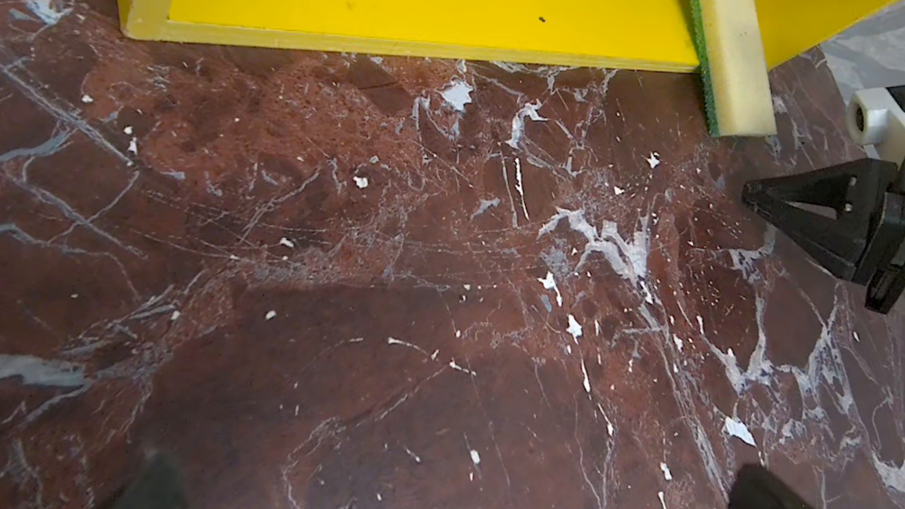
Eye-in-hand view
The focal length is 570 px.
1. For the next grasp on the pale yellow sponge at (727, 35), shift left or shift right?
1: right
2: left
1
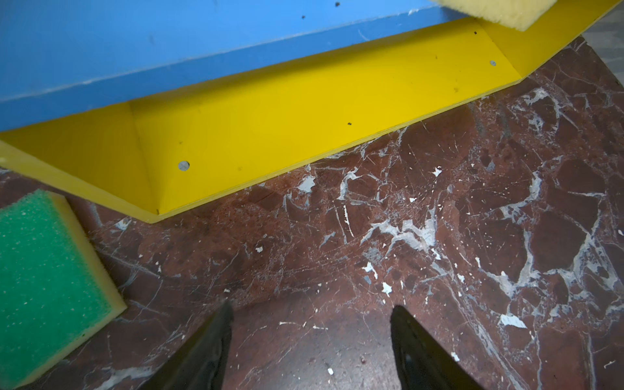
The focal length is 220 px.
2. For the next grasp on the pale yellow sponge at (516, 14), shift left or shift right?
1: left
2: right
2
